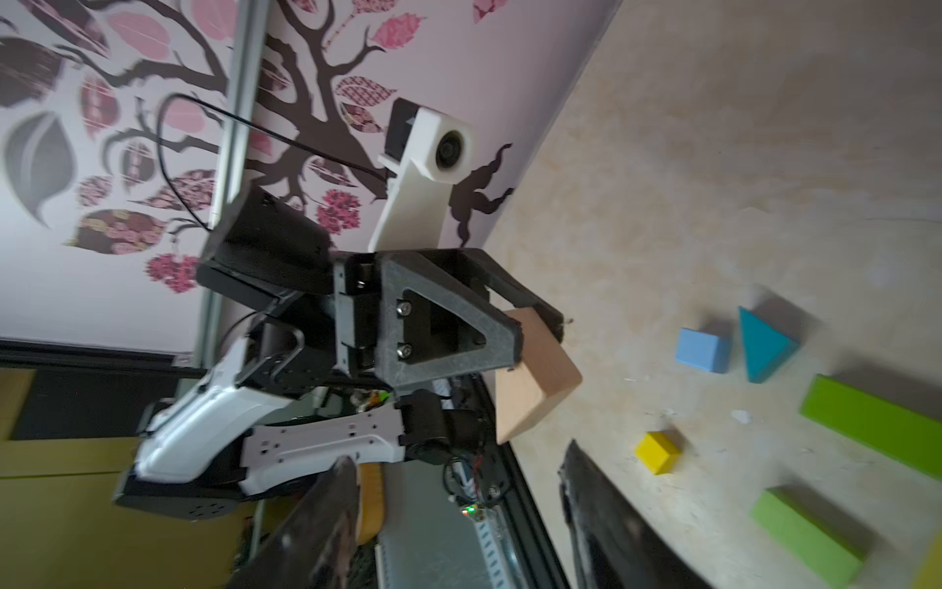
1. Would the short blue block at (701, 348) remain out ahead of the end effector after it moves 0.072 m forward? (yes/no)
yes
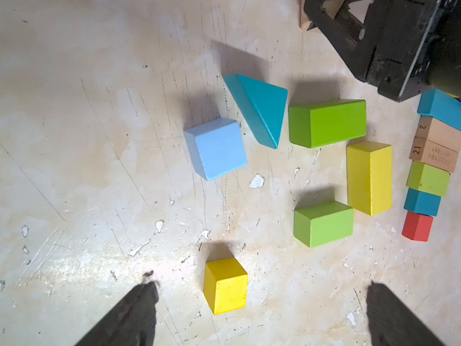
2. Would the tan block at (427, 152) remain out ahead of the end effector after it moves 0.3 m forward? (yes/no)
no
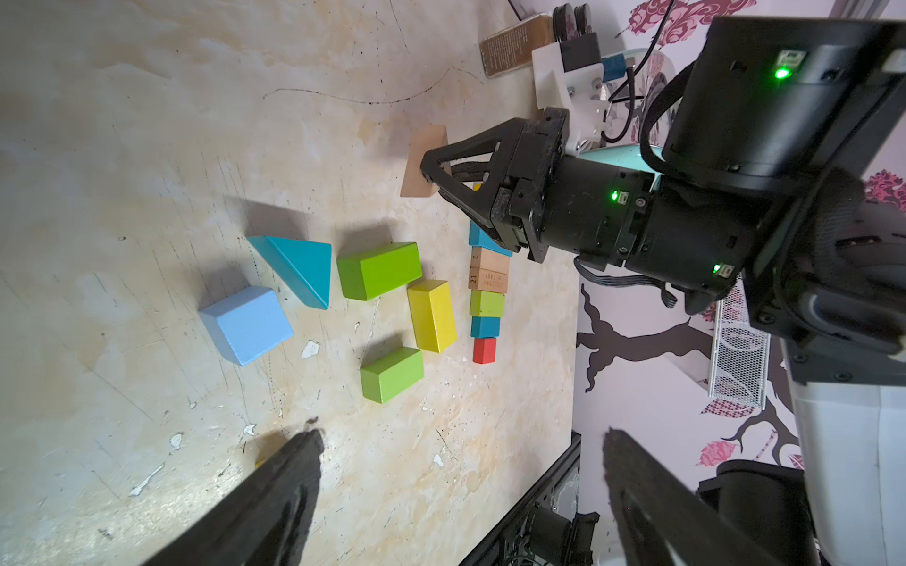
3. Would the tan block at (489, 260) remain out ahead of the end effector after it moves 0.53 m forward? (yes/no)
no
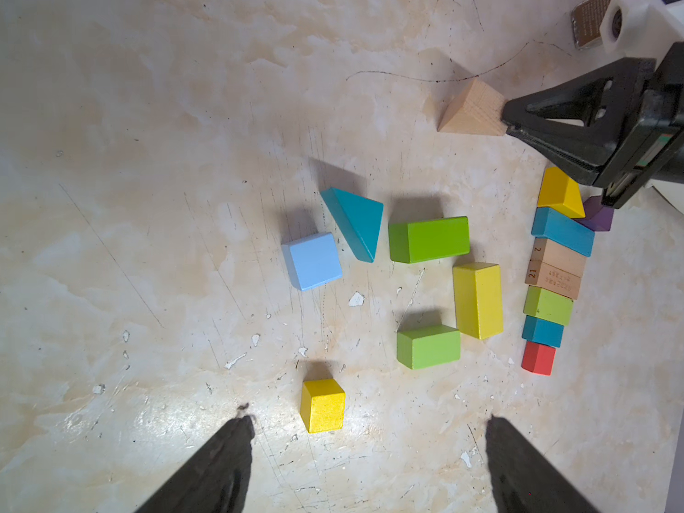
4. Would the tan block at (474, 109) remain out ahead of the end effector after it moves 0.1 m forward? (yes/no)
yes
